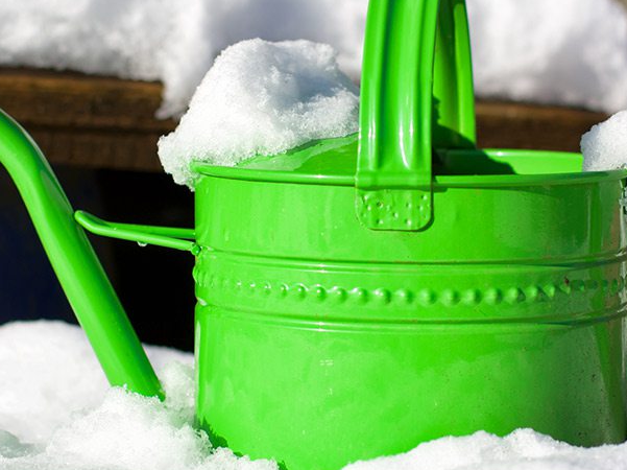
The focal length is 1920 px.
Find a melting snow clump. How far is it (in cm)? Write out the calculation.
Location: (262, 106)
Edges: (161, 146), (342, 73)
Apparent size = √((342 - 161)² + (146 - 73)²) = 195 px
Actual size ≈ 8.1 cm
Depth = focal length · actual size / apparent size = 1920 · 8.1 / 195 = 79.8 cm
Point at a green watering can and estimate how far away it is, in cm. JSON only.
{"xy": [355, 254], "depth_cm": 74.4}
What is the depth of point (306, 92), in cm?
82.1
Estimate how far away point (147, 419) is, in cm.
80.2
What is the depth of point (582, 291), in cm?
76.3
